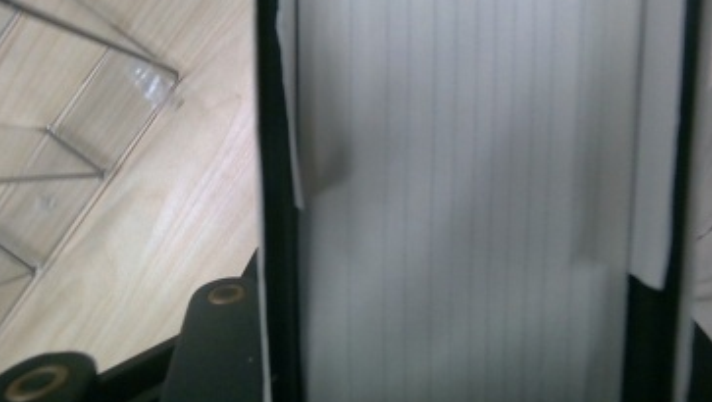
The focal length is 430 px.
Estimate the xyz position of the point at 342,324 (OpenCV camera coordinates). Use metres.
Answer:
(-0.002, 0.018, 0.062)

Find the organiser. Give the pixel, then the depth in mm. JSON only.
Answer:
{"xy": [40, 155], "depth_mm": 274}

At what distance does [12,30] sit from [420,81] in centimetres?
31.5

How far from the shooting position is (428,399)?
2.49 inches

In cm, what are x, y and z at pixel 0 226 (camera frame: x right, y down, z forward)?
(-22.9, 1.6, 27.9)

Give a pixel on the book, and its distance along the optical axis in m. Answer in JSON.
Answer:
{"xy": [471, 195], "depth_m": 0.059}

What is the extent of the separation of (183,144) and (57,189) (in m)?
0.09

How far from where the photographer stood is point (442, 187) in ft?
0.19

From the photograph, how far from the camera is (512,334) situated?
61 mm

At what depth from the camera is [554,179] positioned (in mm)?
58

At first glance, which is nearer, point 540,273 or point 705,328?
point 540,273

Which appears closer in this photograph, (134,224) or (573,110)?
(573,110)

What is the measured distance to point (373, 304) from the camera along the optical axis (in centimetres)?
6.1

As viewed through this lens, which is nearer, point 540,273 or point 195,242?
point 540,273

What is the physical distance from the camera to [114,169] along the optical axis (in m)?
0.28

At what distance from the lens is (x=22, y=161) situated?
0.27 m

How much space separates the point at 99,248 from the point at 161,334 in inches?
2.77

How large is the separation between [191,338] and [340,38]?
0.165 feet

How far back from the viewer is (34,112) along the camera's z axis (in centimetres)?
27.0
